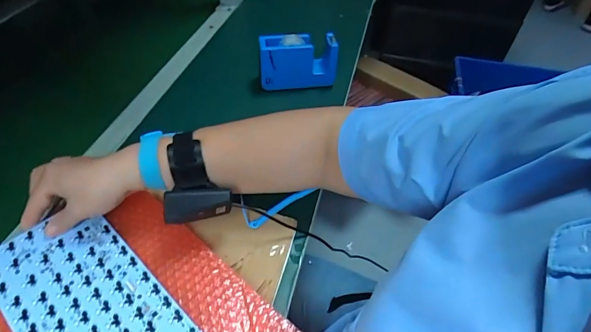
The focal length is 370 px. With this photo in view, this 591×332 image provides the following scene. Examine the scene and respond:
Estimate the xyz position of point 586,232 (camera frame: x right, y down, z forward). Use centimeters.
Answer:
(15.3, 3.5, 19.5)

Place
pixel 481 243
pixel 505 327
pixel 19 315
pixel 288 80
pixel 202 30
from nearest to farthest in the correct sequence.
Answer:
pixel 505 327 < pixel 481 243 < pixel 19 315 < pixel 288 80 < pixel 202 30

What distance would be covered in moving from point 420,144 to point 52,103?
3.566 feet

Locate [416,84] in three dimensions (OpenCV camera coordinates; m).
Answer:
(0.532, -0.359, 1.629)

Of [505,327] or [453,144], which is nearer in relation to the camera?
[505,327]

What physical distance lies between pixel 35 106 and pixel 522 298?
3.948 feet

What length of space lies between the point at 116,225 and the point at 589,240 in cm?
42.7

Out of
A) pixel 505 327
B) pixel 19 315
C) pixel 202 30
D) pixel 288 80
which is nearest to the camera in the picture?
pixel 505 327

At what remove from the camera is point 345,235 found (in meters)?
0.56

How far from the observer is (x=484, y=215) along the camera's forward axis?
9.82 inches

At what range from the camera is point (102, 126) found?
114.1 cm

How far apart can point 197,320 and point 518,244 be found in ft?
0.93

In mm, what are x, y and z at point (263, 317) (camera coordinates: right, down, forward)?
(-31, 148, 361)

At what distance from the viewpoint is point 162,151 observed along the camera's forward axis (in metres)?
0.39

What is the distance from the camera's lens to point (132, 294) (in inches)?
14.56

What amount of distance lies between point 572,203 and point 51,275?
0.45m

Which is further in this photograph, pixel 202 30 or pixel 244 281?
pixel 202 30

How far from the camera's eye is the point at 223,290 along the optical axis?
0.38 meters

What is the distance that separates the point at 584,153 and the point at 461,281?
0.10 m

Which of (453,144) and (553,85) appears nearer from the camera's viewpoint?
(553,85)

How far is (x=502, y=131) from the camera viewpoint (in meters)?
0.26

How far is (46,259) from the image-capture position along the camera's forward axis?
0.39 meters

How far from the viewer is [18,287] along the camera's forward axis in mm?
371
